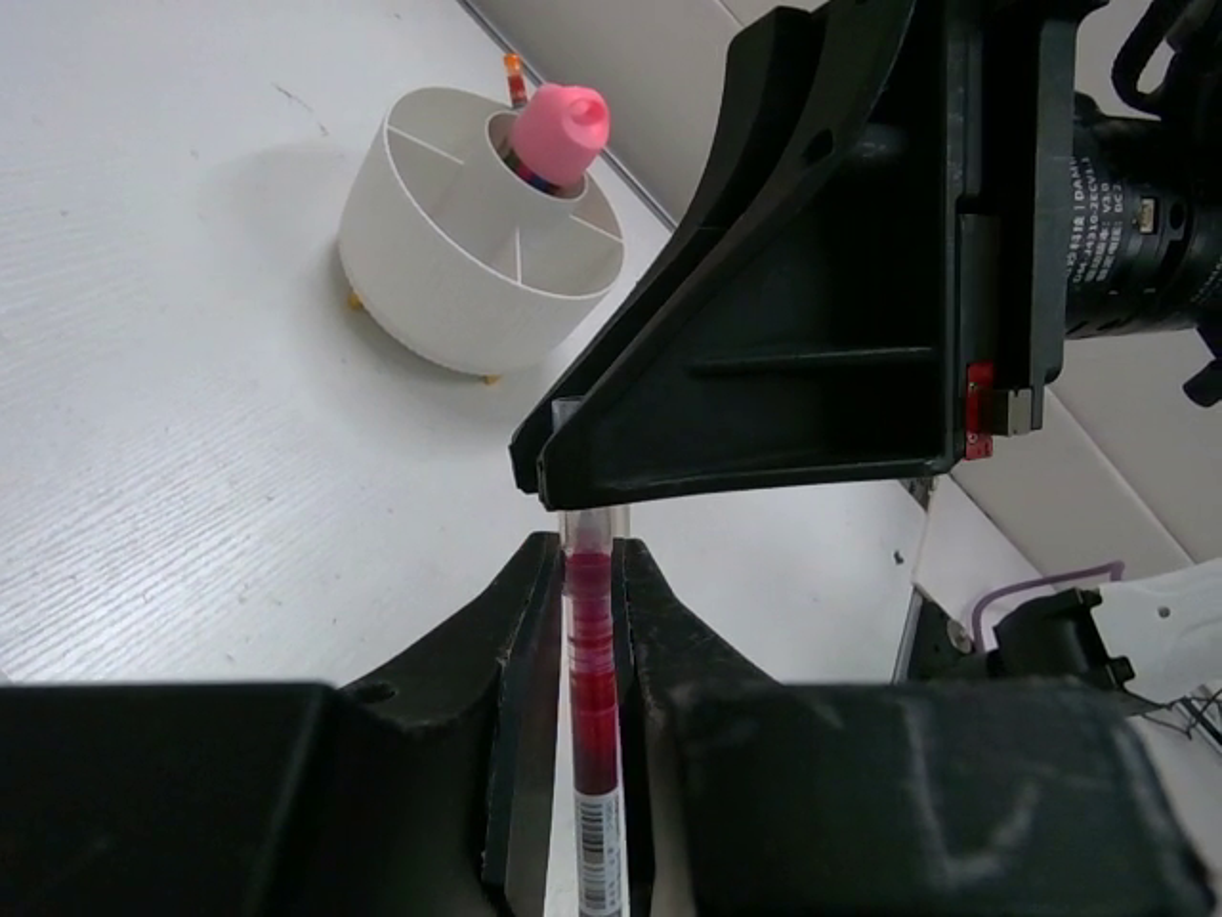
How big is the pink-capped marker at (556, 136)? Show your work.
Real span ≈ 4.9 cm
Edges: (530, 171), (592, 91)
Span in pixels = sqrt((592 - 530)^2 + (171 - 91)^2) = 101 px
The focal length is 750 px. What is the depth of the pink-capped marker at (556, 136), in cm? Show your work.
Depth = focal length * real span / span in pixels = 750 * 4.9 / 101 = 36.4 cm
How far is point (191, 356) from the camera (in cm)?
35.0
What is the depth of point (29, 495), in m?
0.28
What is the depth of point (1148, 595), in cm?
43.2
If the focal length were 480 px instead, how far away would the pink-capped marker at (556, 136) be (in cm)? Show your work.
Depth = focal length * real span / span in pixels = 480 * 4.9 / 101 = 23.3 cm
